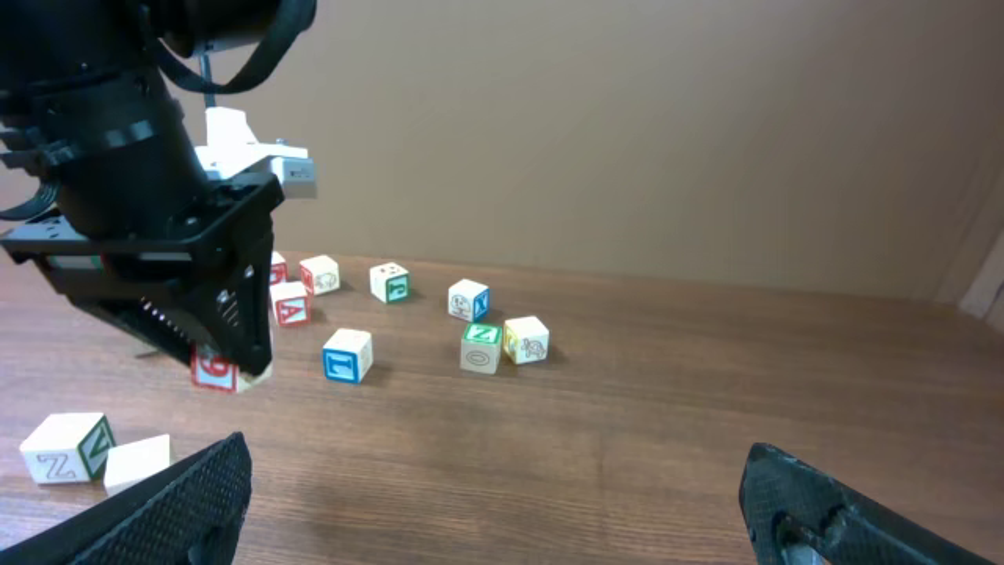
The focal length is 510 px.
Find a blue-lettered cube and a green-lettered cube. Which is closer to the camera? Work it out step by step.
Blue-lettered cube: at (468, 295), depth ≈ 50.6 cm
Green-lettered cube: at (482, 336), depth ≈ 43.3 cm
Compare the depths: 43.3 < 50.6
Closer: green-lettered cube
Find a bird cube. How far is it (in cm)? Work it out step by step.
Position in the image: (65, 449)
Endpoints: (68, 413), (68, 482)
Span in the image = 482 - 413 = 69 px
Actual span ≈ 4.1 cm
Depth = focal length · actual span / span in the image = 510 · 4.1 / 69 = 30.3 cm
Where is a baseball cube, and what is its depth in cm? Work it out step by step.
Position in the image: (527, 336)
Endpoints: (504, 340), (548, 340)
Span in the image = 548 - 504 = 44 px
Actual span ≈ 3.9 cm
Depth = focal length · actual span / span in the image = 510 · 3.9 / 44 = 45.2 cm
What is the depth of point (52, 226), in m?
0.216
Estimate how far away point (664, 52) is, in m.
0.530
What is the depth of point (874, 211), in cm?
58.8
